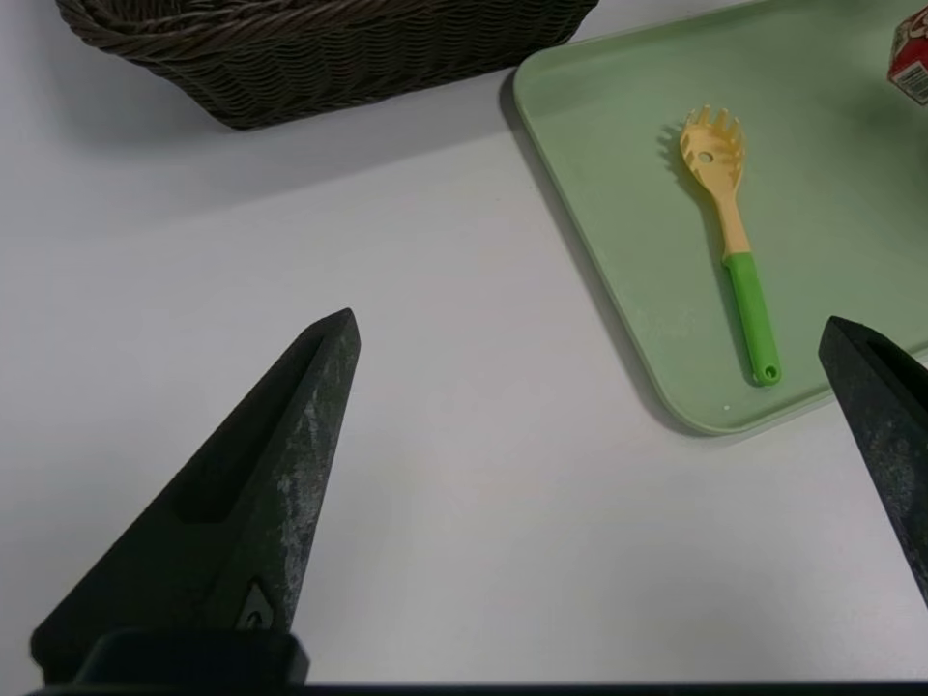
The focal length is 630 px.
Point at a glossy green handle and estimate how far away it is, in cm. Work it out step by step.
Position in the image: (739, 262)
Opposite edges: (737, 254), (771, 385)
Span in pixels = sqrt((771 - 737)^2 + (385 - 254)^2) = 135 px
True span: about 7.5 cm
Depth = focal length * true span / span in pixels = 630 * 7.5 / 135 = 35.0 cm
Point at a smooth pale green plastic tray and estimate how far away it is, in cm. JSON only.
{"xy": [899, 249], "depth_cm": 37.7}
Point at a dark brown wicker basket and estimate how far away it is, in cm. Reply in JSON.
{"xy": [275, 61], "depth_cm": 31.3}
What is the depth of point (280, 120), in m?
0.371
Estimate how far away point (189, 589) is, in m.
0.066
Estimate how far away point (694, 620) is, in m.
0.290
